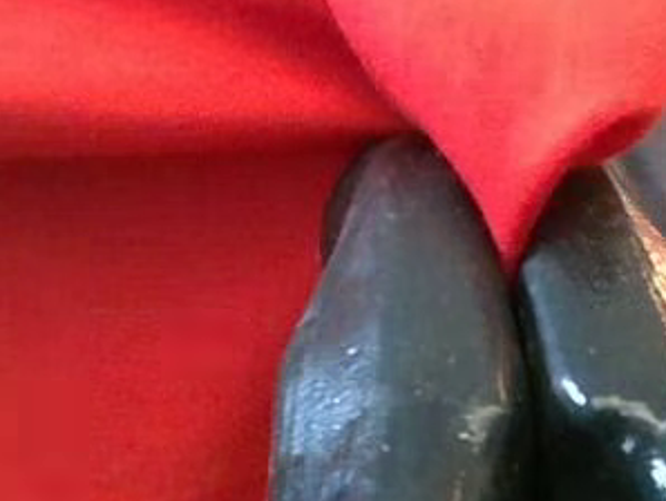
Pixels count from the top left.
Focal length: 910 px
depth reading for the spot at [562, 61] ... 2.6 inches
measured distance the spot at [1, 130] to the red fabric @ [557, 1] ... 2.1 inches
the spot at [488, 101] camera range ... 2.6 inches
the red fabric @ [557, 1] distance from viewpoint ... 2.7 inches
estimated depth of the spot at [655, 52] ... 2.6 inches
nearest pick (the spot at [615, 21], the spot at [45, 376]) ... The spot at [615, 21]
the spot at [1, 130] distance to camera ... 3.4 inches
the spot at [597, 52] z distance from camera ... 2.6 inches
